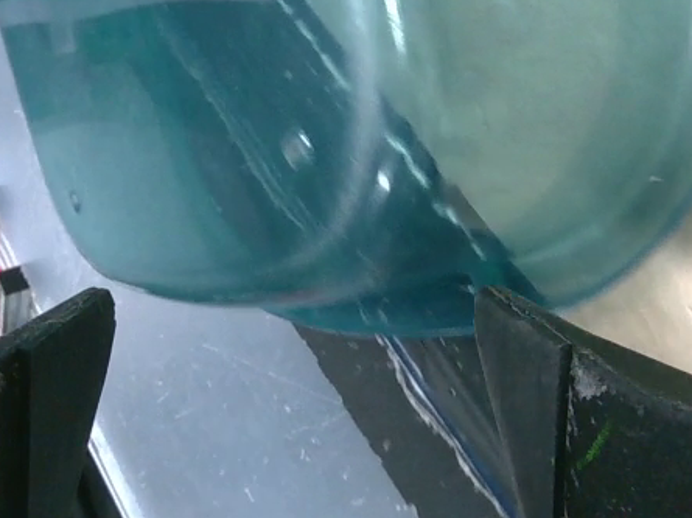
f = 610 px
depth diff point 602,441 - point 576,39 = -7.3 centimetres
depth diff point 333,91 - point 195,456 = -20.4 centimetres
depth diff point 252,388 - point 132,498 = -24.5 centimetres
